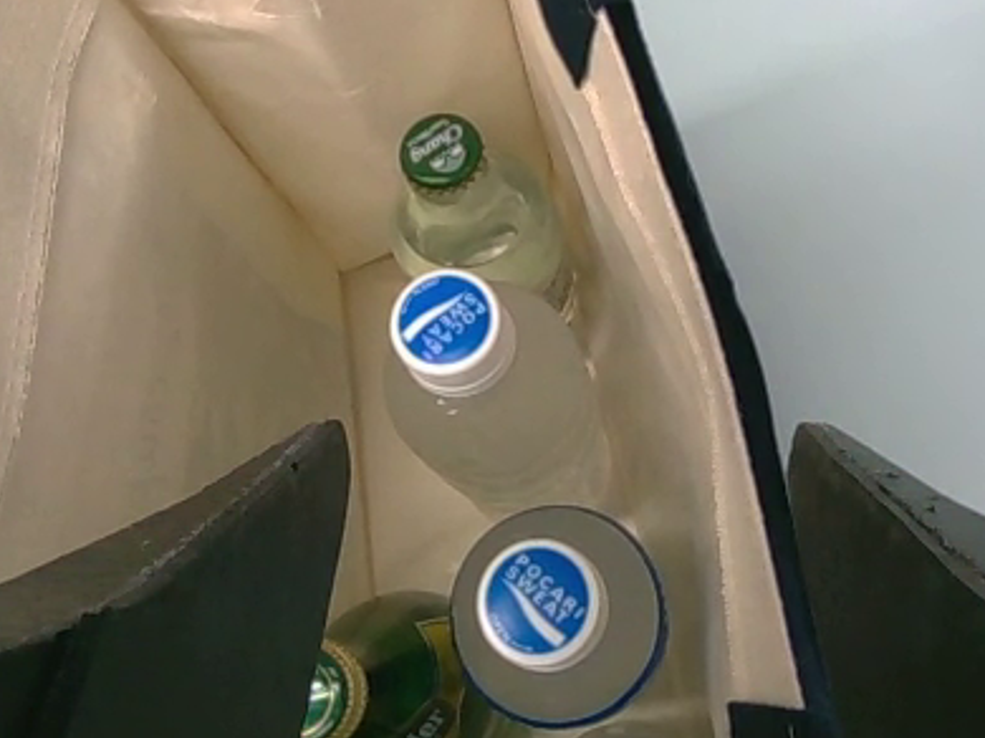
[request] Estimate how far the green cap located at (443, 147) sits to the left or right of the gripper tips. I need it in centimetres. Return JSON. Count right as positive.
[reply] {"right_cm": -4.1}
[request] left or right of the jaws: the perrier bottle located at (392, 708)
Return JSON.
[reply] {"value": "left"}
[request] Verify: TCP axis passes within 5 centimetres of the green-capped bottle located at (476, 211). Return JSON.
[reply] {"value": false}
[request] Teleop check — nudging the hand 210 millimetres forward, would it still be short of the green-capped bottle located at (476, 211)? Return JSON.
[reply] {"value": false}
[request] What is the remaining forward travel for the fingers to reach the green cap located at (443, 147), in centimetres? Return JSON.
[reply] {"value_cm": 16.5}
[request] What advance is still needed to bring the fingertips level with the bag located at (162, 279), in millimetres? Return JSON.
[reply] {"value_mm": 119}
